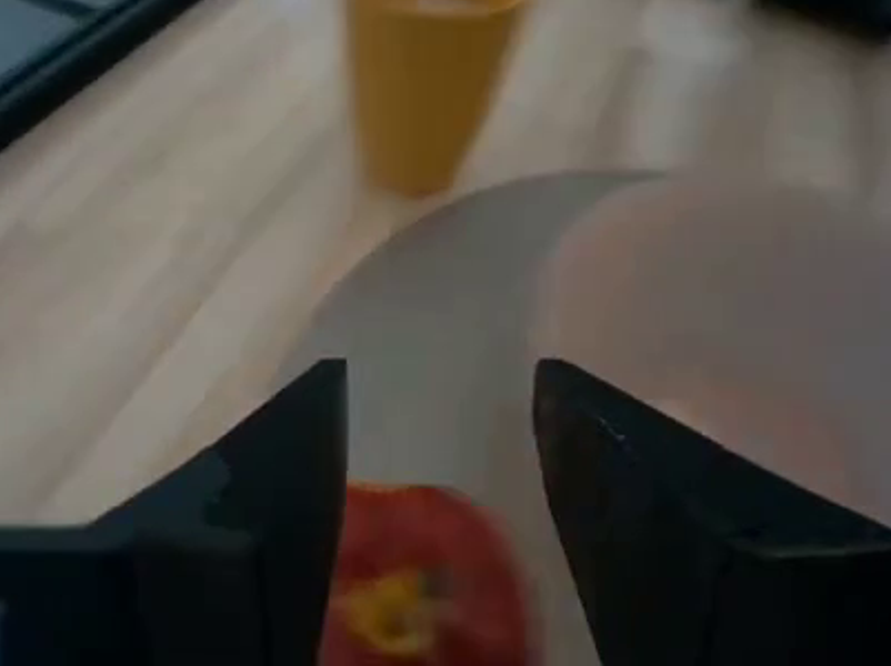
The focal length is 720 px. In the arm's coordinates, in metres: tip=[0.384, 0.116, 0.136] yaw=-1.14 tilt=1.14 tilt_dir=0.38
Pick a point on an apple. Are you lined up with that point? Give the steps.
Apple: pixel (403, 573)
Going straight down, the gripper lands at: (410, 556)
Gap right in the image ~ -0.002 m
Gap up in the image ~ -0.004 m
Image right, in the arm's axes = (cos(yaw), sin(yaw)) = (cos(-1.14), sin(-1.14)) = (0.418, -0.909)
Image up, in the arm's axes = (-sin(yaw), cos(yaw)) = (0.909, 0.418)
Move = gap right * image right + gap up * image up = -0.002 * (0.418, -0.909) + (-0.004) * (0.909, 0.418) = (-0.004, 0.000) m
Goal = tip + move = (0.384, 0.116) + (-0.004, 0.000) = (0.380, 0.116) m
Length of the move = sqrt((-0.004)**2 + 0.000**2) = 0.004 m
Lined up (within 0.02 m)? 0.004 < 0.02, so yes
